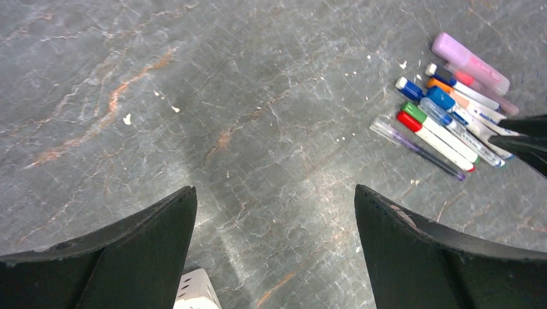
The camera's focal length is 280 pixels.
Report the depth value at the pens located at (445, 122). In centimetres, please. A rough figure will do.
32
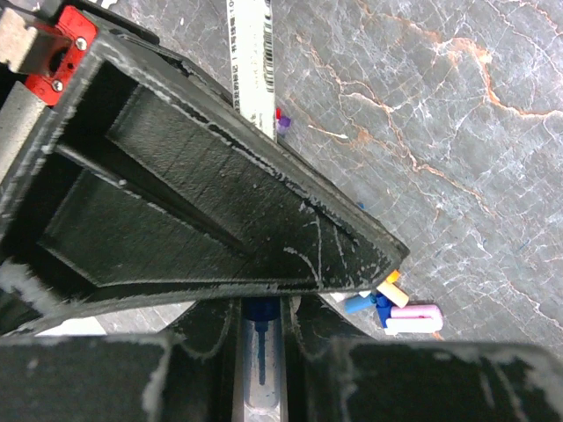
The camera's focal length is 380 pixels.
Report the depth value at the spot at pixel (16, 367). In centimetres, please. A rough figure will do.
3
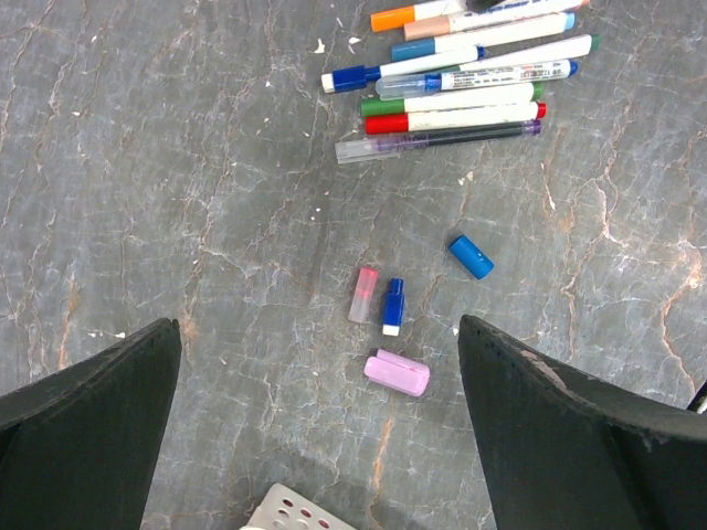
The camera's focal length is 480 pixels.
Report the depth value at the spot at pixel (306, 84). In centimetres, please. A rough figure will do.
35
